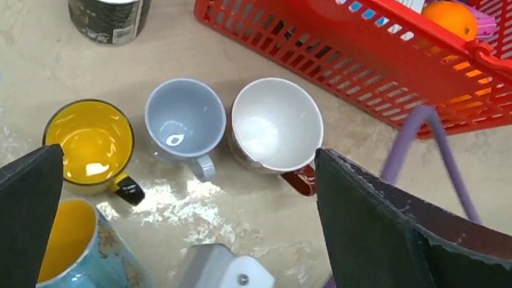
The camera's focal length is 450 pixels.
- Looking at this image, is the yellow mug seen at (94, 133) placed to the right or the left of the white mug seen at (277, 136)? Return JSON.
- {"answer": "left"}
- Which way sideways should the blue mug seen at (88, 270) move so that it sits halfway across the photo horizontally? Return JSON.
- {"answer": "right"}
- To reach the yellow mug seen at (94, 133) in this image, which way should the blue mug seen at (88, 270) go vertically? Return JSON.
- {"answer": "up"}
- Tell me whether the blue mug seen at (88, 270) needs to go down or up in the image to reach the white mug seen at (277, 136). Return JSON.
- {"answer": "up"}
